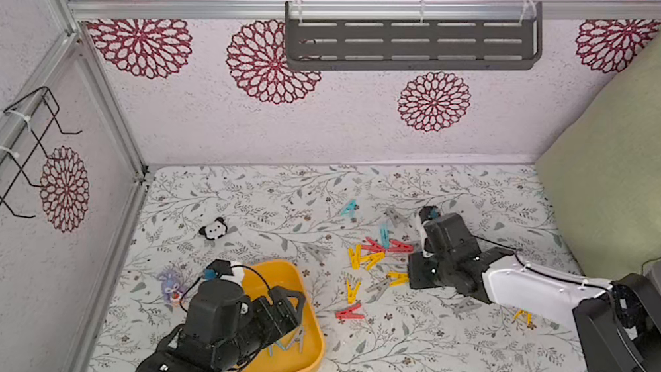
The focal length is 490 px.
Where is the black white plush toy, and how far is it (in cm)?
(213, 231), 108.9 cm
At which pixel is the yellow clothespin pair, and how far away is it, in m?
(358, 259), 1.051 m
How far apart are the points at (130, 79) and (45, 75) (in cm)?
22.3
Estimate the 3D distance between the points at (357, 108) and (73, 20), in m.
0.60
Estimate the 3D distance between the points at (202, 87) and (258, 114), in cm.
13.9
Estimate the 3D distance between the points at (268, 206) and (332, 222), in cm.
15.8
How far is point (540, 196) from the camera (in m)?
1.19
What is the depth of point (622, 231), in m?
0.92
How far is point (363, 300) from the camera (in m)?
1.01
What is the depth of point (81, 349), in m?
0.98
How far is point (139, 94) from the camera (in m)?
1.11
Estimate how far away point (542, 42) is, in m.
0.92
